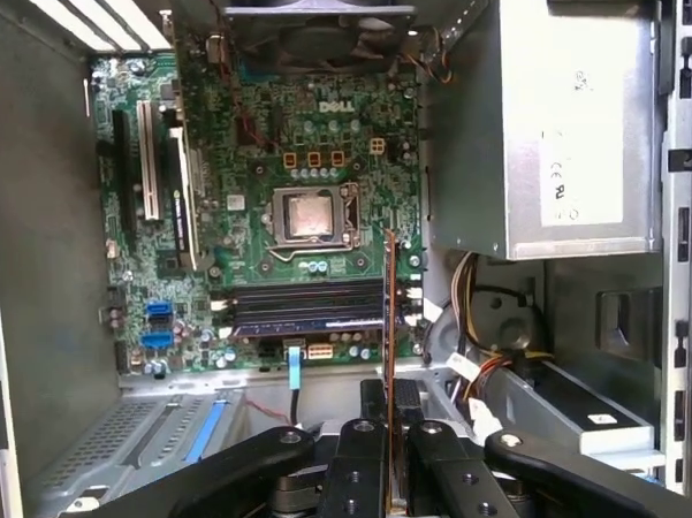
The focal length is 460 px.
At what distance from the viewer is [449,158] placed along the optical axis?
0.311m

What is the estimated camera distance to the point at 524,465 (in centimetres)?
10.0

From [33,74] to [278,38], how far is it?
157 millimetres

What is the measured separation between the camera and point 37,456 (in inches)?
10.10

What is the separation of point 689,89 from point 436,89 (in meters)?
0.160

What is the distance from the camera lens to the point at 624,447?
0.772ft

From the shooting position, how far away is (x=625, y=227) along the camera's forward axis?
227 mm

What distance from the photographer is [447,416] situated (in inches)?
11.85

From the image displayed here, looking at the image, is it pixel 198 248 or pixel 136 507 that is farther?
pixel 198 248

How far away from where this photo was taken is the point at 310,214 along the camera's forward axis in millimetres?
350

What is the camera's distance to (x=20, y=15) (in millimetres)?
261

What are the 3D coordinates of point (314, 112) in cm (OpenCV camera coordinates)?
(-2.4, -11.3, 34.9)

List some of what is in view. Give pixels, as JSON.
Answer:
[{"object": "ram", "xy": [389, 310]}]

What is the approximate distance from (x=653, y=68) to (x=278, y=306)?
0.909 feet

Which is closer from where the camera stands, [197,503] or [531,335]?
[197,503]

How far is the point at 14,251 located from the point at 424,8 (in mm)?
267

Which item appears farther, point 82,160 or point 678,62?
point 82,160

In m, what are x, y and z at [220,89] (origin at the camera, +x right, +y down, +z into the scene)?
(-0.095, -0.129, 0.344)
